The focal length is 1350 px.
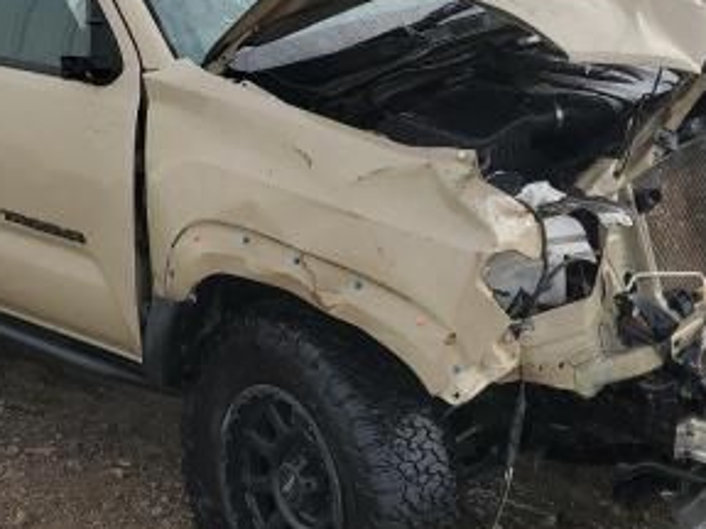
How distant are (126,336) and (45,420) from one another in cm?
107

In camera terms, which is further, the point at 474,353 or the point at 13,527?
the point at 13,527

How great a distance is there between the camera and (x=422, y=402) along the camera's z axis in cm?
319

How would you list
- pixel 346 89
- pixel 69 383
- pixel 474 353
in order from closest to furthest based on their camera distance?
pixel 474 353 → pixel 346 89 → pixel 69 383

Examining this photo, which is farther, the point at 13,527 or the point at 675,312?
the point at 13,527

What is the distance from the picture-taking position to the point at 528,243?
116 inches

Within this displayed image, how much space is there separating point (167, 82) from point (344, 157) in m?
0.60

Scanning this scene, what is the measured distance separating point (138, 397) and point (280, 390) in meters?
1.67

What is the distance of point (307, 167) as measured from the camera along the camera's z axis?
10.4ft

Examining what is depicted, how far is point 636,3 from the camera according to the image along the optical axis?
9.99 feet

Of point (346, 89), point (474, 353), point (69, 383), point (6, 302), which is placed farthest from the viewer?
point (69, 383)

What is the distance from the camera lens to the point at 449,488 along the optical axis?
318cm

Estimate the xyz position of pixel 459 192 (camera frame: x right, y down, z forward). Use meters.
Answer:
(0.23, -0.16, 2.95)

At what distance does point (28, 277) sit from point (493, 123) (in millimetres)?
1495

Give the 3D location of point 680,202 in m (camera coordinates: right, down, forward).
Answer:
(0.83, -0.16, 3.53)

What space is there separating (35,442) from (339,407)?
1.75 m

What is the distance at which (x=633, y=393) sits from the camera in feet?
10.4

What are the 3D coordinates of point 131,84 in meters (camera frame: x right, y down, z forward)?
(-0.59, -0.48, 3.53)

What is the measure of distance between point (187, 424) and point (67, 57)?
1055mm

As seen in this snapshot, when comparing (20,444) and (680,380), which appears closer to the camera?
(680,380)

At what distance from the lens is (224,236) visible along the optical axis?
332 centimetres

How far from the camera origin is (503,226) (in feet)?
9.55

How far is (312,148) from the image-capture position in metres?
3.18
